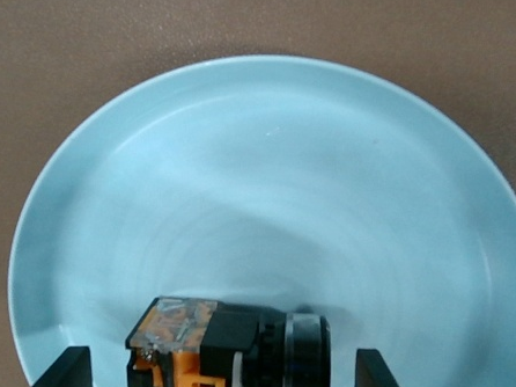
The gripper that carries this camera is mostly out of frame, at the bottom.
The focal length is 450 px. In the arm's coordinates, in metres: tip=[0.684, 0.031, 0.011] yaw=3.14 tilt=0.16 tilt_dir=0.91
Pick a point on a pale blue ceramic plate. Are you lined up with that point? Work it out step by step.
Pale blue ceramic plate: at (287, 183)
Going straight down, the gripper lands at: (223, 372)
Gap right in the picture ~ 0.024 m
Gap up in the picture ~ 0.069 m
Picture right, in the arm's axes = (cos(yaw), sin(yaw)) = (cos(3.14), sin(3.14)) = (-1.000, 0.002)
Picture up, in the arm's axes = (-sin(yaw), cos(yaw)) = (-0.002, -1.000)
Move = gap right * picture right + gap up * picture up = 0.024 * (-1.000, 0.002) + 0.069 * (-0.002, -1.000) = (-0.024, -0.069) m
Goal = tip + move = (0.684, 0.031) + (-0.024, -0.069) = (0.660, -0.038) m
Distance to move = sqrt((-0.024)**2 + (-0.069)**2) = 0.073 m
Lined up (within 0.02 m)? 0.073 >= 0.02, so no
